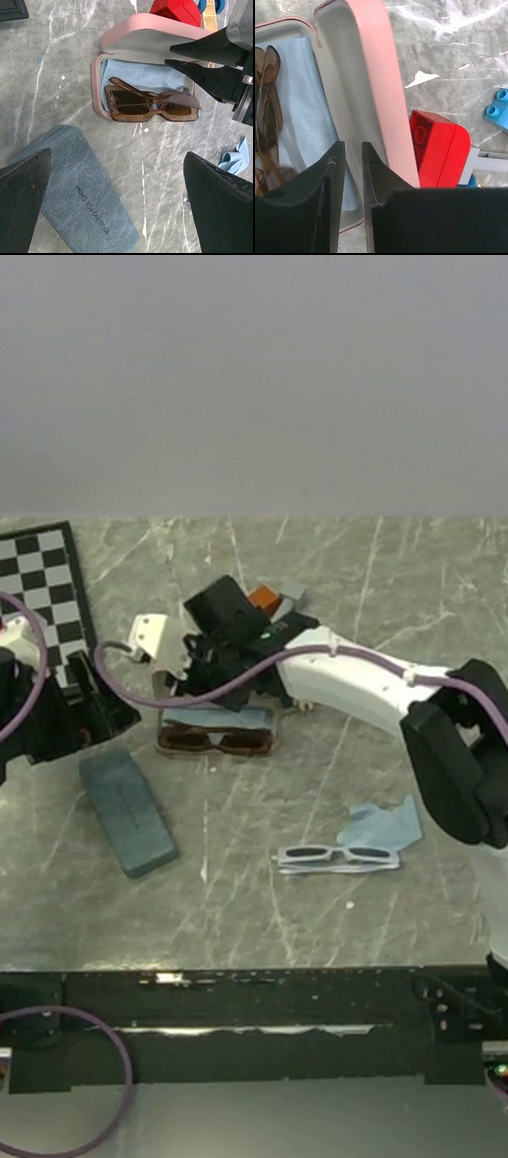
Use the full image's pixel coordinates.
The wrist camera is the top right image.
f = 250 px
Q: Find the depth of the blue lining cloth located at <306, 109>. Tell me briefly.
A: Around 6.6 inches.
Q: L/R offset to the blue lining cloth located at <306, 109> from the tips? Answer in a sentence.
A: My estimate is 1.2 inches to the left.
